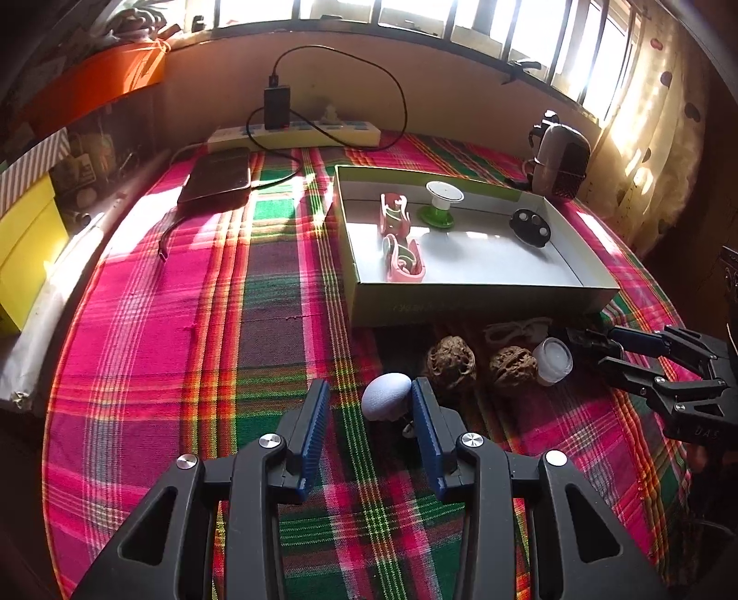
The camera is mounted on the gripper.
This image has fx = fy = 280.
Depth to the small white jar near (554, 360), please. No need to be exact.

0.14 m

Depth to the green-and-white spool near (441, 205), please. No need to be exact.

0.23 m

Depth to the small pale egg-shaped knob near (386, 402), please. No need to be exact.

0.11 m

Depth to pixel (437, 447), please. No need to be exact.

0.08 m

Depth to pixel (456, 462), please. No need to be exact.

0.07 m

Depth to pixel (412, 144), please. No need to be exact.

0.42 m

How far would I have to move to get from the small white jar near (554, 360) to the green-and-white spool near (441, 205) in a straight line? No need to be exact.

0.15 m

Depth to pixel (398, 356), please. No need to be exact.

0.15 m

